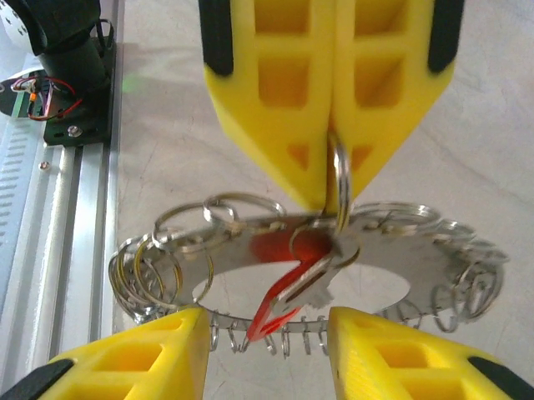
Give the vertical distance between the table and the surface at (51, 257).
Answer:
0 mm
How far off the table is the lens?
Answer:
279 mm
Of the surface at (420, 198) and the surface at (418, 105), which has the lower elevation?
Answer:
the surface at (420, 198)
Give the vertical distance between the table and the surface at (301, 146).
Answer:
227 mm
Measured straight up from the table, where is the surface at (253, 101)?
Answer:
234 mm
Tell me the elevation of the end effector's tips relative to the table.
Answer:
182 mm
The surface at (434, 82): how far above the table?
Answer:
237 mm
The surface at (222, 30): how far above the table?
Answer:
245 mm
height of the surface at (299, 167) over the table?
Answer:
223 mm
